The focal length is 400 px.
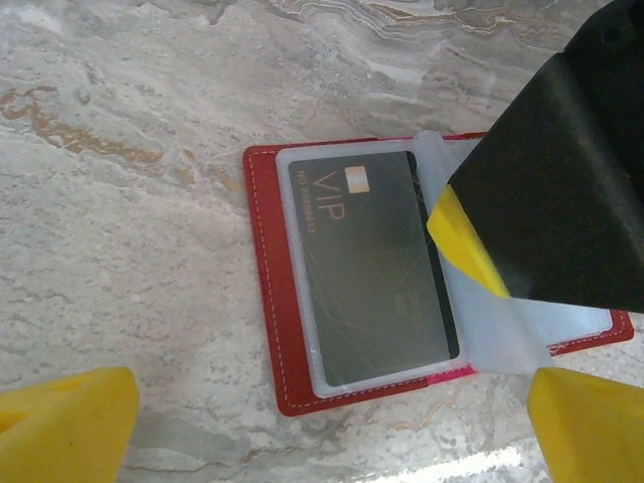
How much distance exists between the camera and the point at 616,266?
86mm

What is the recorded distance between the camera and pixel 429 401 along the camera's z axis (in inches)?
6.20

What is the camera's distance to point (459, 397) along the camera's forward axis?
0.160m

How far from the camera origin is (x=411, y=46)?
7.48 inches

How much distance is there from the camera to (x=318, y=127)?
172 millimetres

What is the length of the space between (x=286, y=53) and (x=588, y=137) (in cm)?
13.5

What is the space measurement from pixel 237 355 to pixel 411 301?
71mm

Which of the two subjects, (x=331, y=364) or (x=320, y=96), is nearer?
(x=331, y=364)

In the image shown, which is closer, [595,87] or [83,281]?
[595,87]

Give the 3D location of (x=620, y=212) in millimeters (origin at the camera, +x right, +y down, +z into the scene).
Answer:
(62, -6, 82)

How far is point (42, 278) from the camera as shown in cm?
14.1

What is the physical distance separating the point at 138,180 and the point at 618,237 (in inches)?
6.11

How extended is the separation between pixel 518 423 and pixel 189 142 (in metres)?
0.178

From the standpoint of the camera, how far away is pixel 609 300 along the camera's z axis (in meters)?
0.090

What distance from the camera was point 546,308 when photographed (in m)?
0.161

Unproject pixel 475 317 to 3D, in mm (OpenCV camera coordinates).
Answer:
(57, 29, 150)

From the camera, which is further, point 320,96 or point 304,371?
point 320,96

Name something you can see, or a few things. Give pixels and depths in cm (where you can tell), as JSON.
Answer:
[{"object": "loose clear leaf", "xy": [493, 322]}, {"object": "card holder", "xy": [264, 282], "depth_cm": 15.4}, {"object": "silvery grey card", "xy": [372, 272], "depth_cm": 15.9}]
